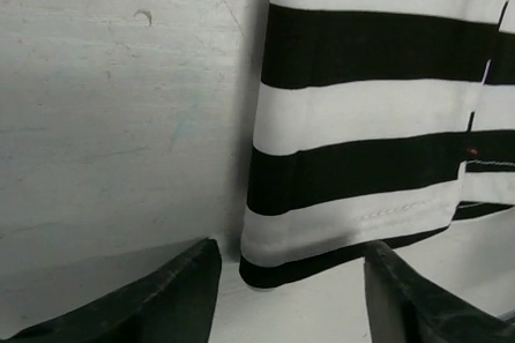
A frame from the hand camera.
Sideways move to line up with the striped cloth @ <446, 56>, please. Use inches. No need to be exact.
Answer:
Right 2 in.
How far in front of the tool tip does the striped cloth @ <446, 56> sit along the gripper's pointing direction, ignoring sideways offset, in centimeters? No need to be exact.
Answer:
5 cm.
